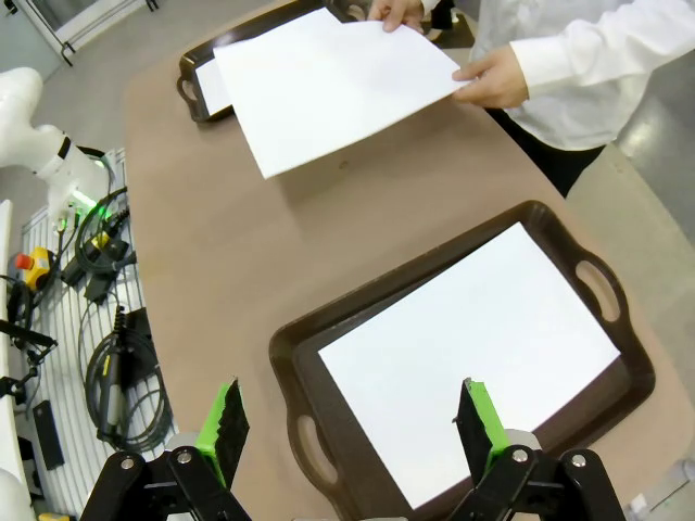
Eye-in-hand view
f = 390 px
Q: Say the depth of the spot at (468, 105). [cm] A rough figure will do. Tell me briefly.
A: The spot at (468, 105) sits 56 centimetres from the camera.
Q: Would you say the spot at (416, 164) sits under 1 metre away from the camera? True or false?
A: True.
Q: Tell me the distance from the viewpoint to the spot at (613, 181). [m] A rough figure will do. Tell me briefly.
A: From the lens, the spot at (613, 181) is about 1.44 metres away.
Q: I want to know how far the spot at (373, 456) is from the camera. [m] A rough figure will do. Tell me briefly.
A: The spot at (373, 456) has a depth from the camera of 0.40 metres.
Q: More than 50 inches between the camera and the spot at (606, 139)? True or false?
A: False.
